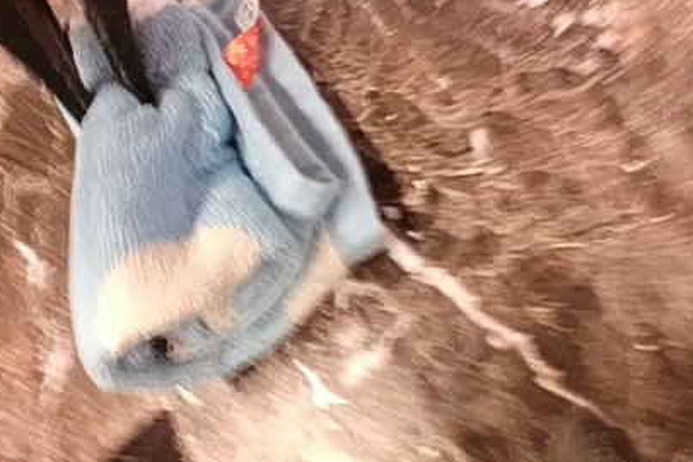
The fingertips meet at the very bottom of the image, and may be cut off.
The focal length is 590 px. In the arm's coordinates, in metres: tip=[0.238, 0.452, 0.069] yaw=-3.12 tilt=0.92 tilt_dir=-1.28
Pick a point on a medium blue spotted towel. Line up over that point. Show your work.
Medium blue spotted towel: at (226, 207)
Going straight down, the gripper lands at: (440, 427)
Gap right in the picture ≈ -0.047 m
Gap up in the picture ≈ 0.057 m
Picture right, in the arm's axes = (cos(yaw), sin(yaw)) = (cos(-3.12), sin(-3.12)) = (-1.000, -0.022)
Picture up, in the arm's axes = (-sin(yaw), cos(yaw)) = (0.022, -1.000)
Move = gap right * picture right + gap up * picture up = -0.047 * (-1.000, -0.022) + 0.057 * (0.022, -1.000) = (0.048, -0.056) m
New position = tip + move = (0.238, 0.452) + (0.048, -0.056) = (0.286, 0.396) m
Distance to move = sqrt(0.048^2 + (-0.056)^2) = 0.074 m
Already lined up (within 0.02 m)? 0.074 >= 0.02, so no
